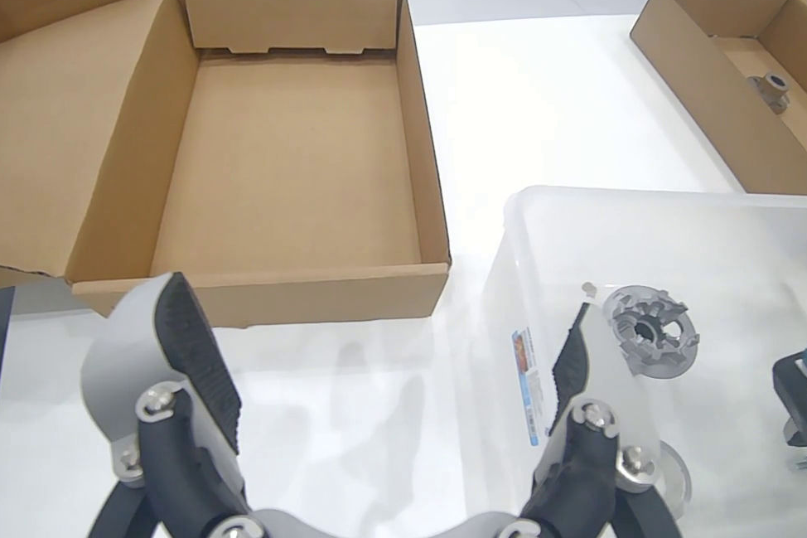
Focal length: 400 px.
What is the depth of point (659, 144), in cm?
36.9
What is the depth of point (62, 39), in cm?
34.4
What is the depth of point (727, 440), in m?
0.252
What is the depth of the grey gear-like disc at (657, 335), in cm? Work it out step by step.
Real size ≈ 5.8 cm
Edges: (634, 286), (676, 376)
Apparent size = √((676 - 634)² + (376 - 286)²) = 99 px
Depth = focal length × real size / apparent size = 400 × 5.8 / 99 = 23.4 cm
